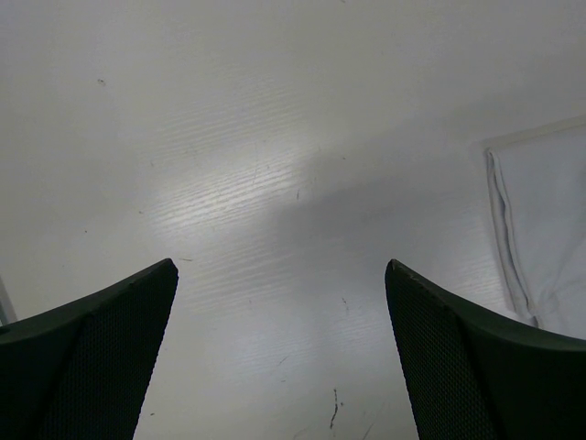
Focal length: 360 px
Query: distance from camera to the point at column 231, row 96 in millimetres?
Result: Looks like 302mm.
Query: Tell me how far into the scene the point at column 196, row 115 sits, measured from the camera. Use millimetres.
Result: 306mm, roughly.
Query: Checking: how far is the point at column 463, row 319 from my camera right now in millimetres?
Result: That's 84mm.
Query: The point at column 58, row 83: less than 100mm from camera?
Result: no
